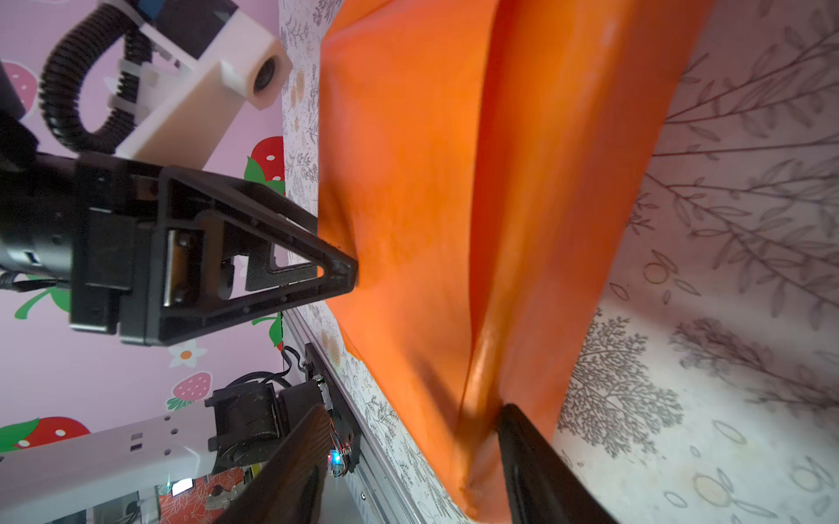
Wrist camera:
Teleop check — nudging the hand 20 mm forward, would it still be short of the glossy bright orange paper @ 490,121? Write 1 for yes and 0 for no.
0

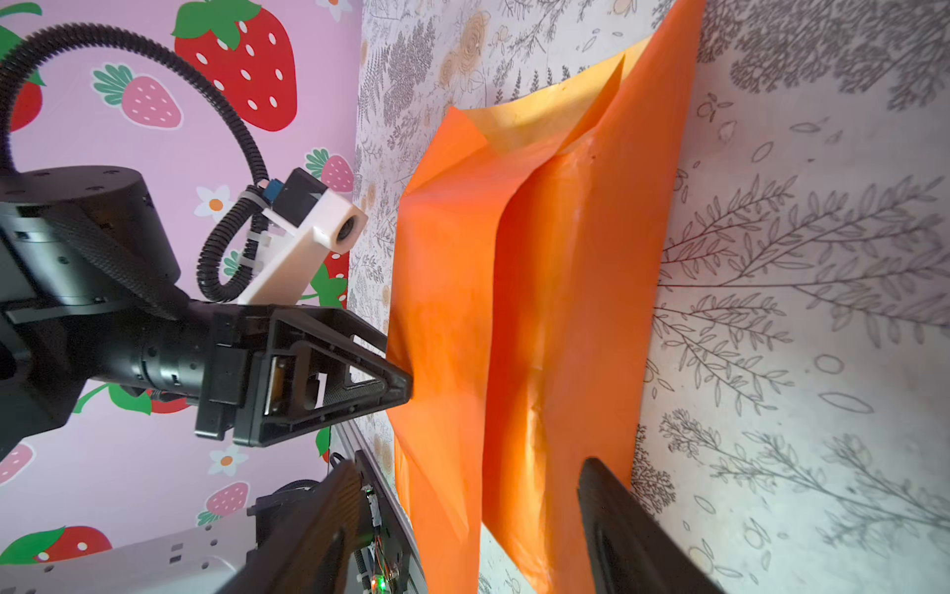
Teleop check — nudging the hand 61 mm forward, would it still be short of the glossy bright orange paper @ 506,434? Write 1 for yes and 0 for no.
0

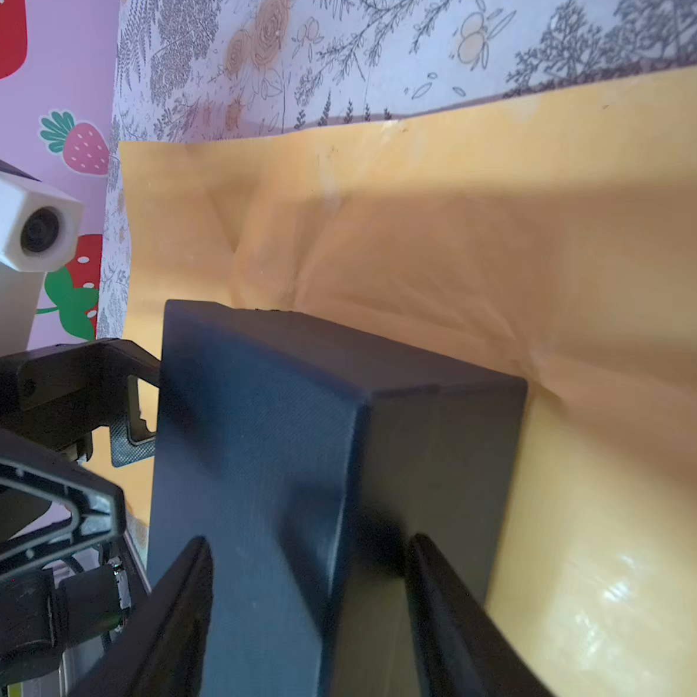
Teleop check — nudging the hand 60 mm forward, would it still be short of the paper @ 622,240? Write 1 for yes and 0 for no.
0

